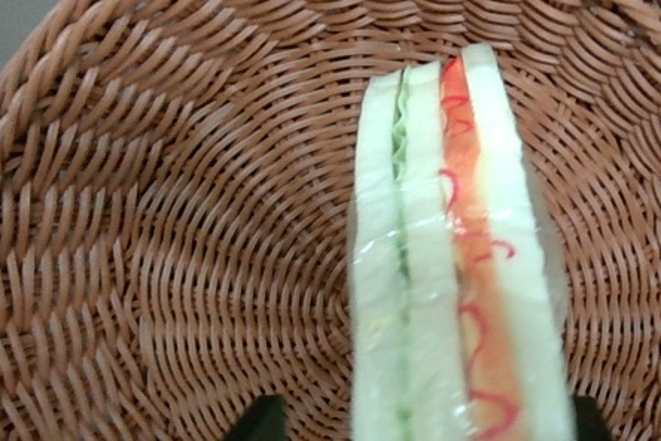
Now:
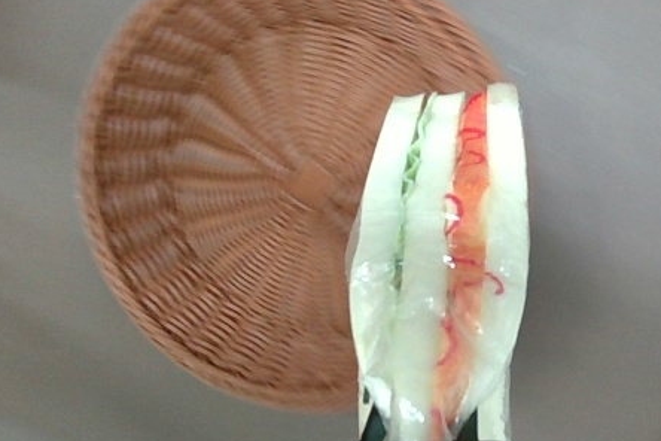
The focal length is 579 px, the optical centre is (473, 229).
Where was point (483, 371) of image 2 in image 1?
moved
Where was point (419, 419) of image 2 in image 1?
moved
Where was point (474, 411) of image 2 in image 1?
moved
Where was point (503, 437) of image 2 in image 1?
moved
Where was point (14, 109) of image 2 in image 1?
out of view
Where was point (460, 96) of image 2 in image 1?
moved
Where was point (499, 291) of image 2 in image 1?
moved
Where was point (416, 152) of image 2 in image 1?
moved
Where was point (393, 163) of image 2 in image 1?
moved
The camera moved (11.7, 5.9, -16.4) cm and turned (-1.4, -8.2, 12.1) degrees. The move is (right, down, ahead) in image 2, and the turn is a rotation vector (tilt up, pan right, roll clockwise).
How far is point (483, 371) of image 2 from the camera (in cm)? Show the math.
Same point in image 1: it moved, so can't triangulate
Estimated depth ≈ 14.3 cm
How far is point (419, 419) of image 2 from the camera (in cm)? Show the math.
Same point in image 1: it moved, so can't triangulate
Estimated depth ≈ 13.4 cm
